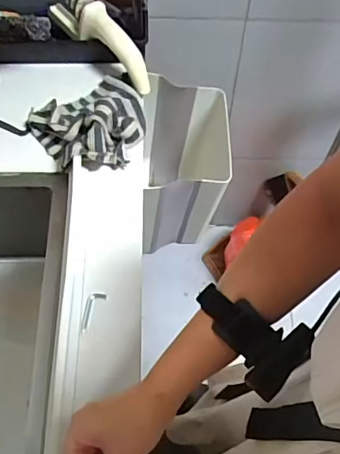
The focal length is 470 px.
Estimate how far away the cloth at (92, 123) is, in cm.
66.1
